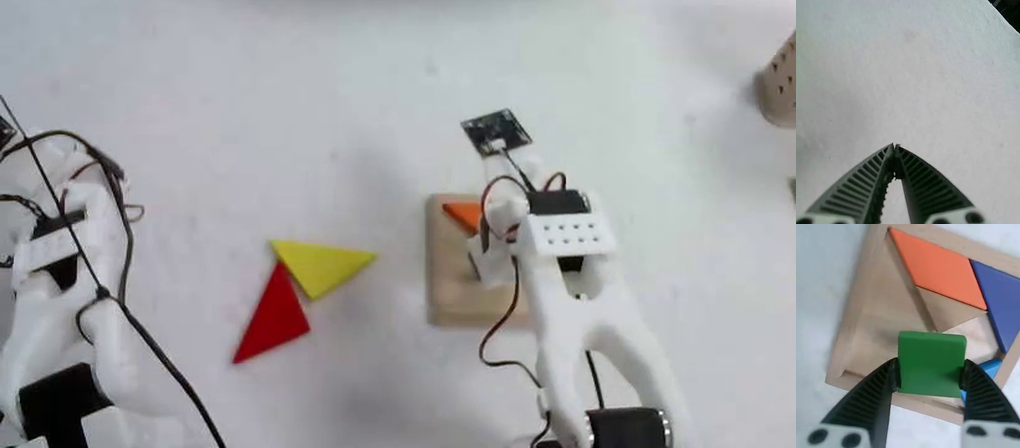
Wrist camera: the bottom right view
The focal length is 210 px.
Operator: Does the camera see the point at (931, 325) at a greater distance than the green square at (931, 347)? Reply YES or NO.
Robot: YES
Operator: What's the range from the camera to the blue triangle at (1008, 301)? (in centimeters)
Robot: 13.3 cm
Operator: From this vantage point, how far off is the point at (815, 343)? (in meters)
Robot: 0.155 m
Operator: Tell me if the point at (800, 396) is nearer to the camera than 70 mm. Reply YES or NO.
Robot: NO
